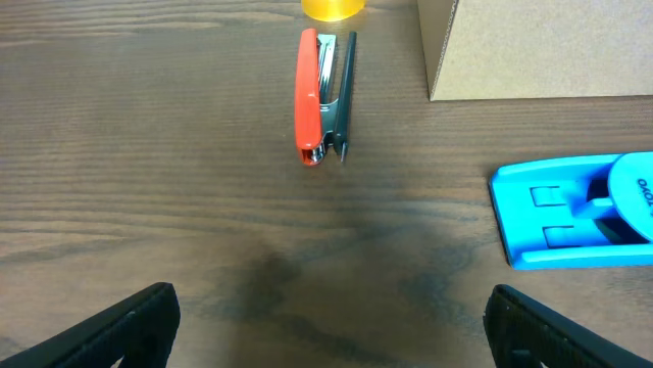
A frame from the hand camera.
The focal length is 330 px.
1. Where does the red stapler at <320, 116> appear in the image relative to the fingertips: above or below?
above
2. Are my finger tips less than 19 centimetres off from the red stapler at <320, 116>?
yep
